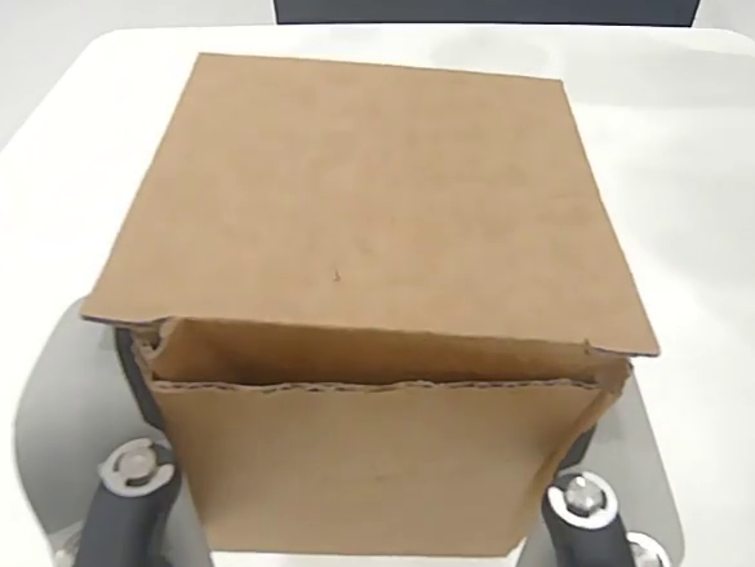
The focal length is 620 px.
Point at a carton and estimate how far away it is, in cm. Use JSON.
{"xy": [368, 261], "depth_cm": 9.4}
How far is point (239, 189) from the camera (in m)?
0.104
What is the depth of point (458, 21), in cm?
109.2
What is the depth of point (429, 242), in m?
0.098
